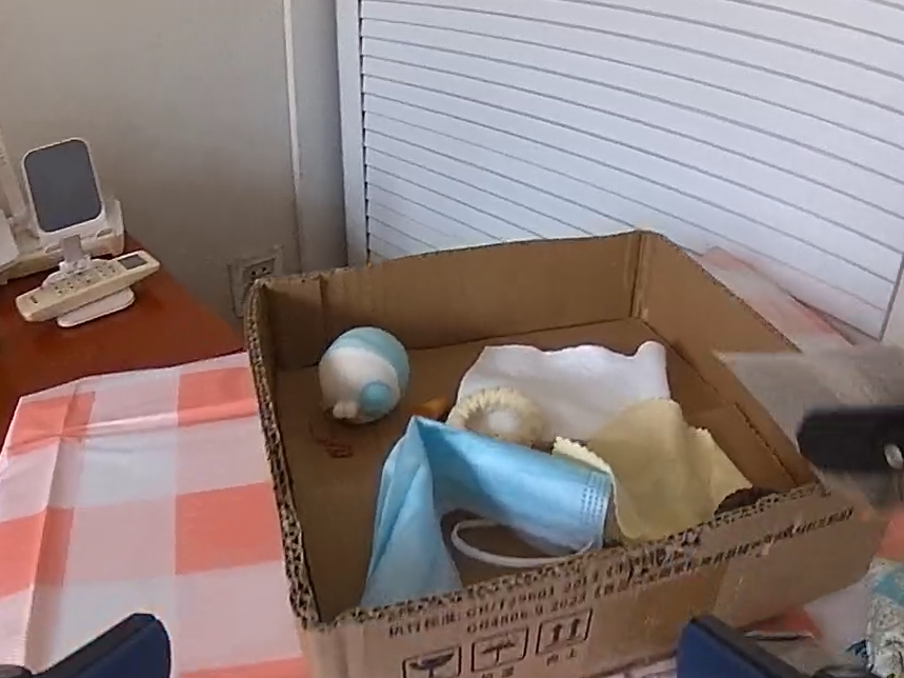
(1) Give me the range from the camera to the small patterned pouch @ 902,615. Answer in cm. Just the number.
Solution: 27.9
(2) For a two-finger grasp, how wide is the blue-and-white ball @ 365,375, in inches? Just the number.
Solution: 1.8
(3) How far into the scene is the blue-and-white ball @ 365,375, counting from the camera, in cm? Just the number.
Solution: 37.7
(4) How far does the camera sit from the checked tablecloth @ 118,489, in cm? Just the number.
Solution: 38.6
